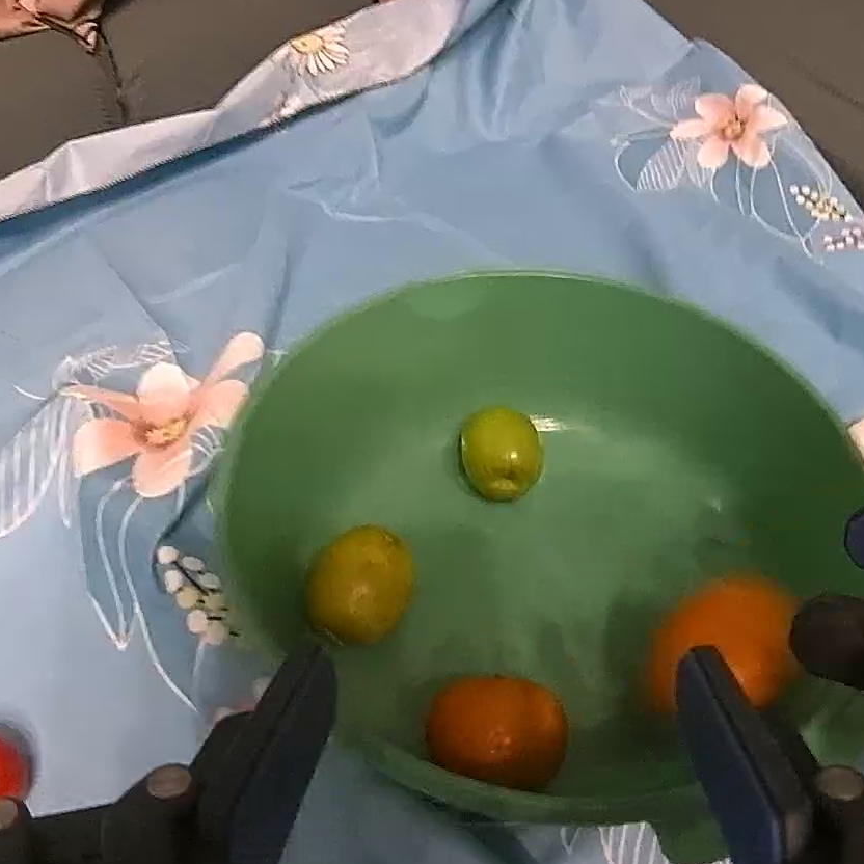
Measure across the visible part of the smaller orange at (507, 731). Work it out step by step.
Real size: about 4.2 cm
Edges: (429, 712), (566, 746)
Size in pixels = sqrt((566 - 429)^2 + (746 - 712)^2) = 141 px
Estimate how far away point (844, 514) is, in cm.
19.6
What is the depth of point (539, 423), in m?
0.277
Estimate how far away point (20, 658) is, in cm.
18.9
